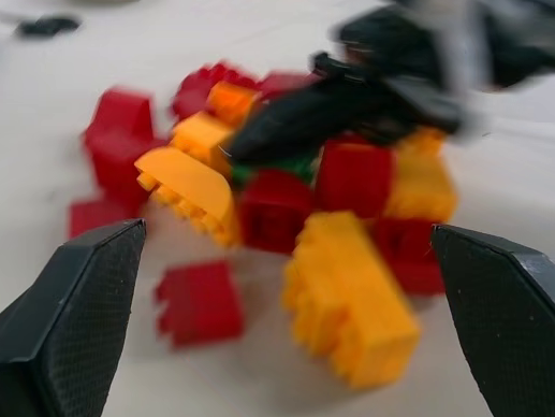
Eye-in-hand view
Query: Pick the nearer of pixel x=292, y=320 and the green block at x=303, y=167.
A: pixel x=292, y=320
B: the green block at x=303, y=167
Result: A
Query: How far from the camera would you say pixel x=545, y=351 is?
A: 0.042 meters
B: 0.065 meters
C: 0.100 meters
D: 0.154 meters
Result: B
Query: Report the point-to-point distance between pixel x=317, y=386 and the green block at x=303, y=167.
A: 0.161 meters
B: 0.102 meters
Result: B
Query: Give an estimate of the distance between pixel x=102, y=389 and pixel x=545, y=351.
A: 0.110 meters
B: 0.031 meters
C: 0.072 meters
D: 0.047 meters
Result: C
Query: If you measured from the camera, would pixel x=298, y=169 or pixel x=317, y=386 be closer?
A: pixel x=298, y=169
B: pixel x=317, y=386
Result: B
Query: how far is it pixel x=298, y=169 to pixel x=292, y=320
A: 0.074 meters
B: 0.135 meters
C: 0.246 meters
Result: A
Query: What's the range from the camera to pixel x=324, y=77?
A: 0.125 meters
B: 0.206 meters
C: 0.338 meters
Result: B
